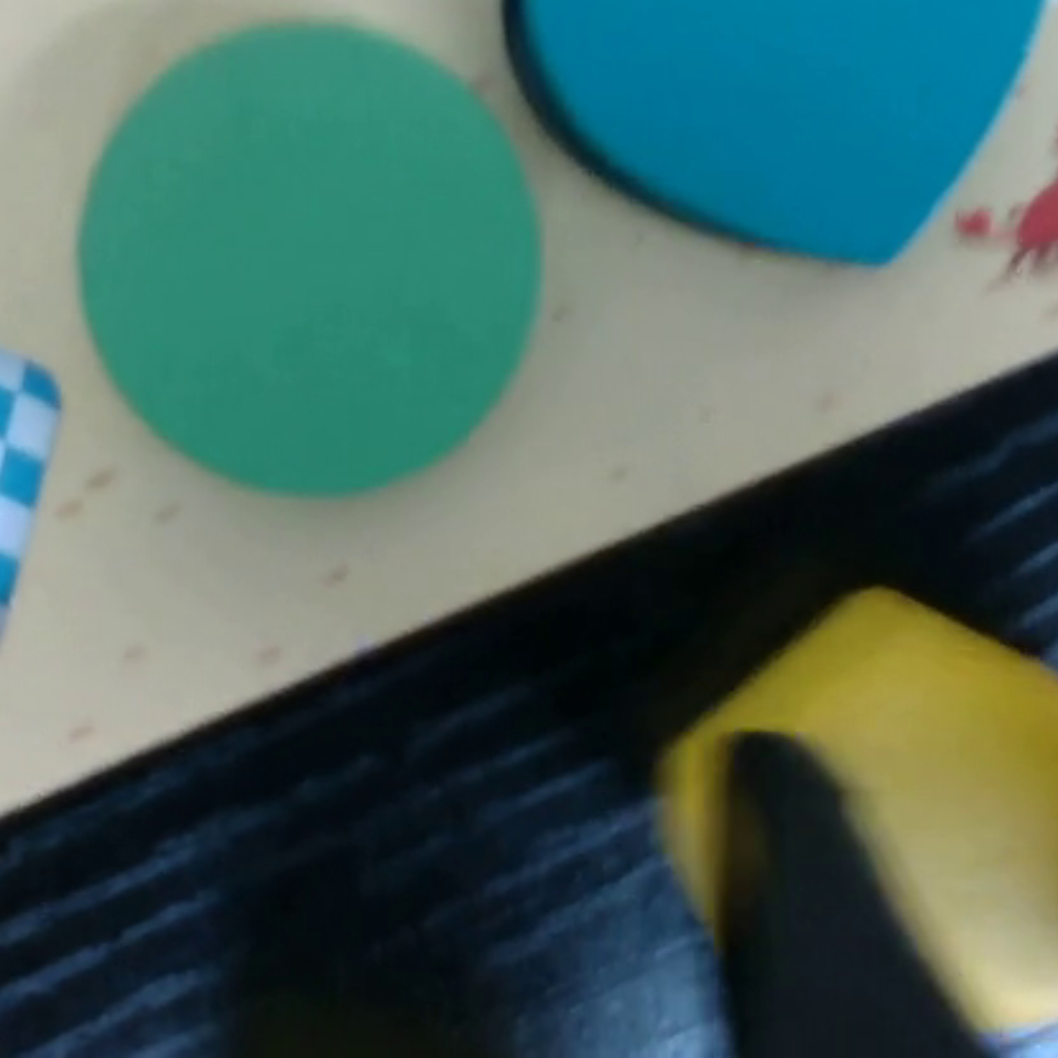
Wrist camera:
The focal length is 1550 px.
Is this statement false or true: the teal heart at (x=776, y=26) is not to the left of the green circle at (x=312, y=240)?
Answer: True.
If the robot visits the teal heart at (x=776, y=26) first and then the green circle at (x=312, y=240), which way does it travel between them, left or right?
Answer: Left.
Sorting by position in the frame with the highest in the image listed first, which of the green circle at (x=312, y=240) or the teal heart at (x=776, y=26) comes first?
Answer: The teal heart.
